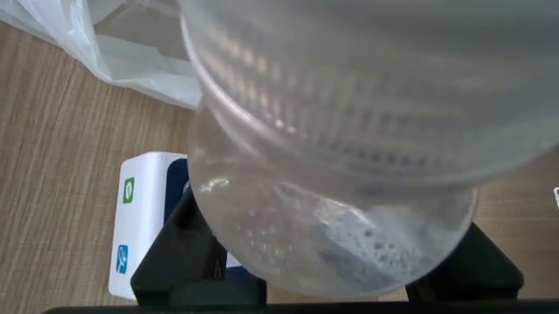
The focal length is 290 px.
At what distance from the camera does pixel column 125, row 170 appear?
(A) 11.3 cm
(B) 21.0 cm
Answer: B
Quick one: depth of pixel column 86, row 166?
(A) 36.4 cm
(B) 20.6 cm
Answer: B
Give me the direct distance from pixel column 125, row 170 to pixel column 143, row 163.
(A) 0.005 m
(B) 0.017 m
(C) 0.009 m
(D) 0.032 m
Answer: D
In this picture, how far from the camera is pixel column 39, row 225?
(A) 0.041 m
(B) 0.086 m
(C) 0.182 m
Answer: C
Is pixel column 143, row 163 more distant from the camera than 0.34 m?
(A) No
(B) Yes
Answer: A
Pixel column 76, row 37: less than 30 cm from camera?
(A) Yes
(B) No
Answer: A
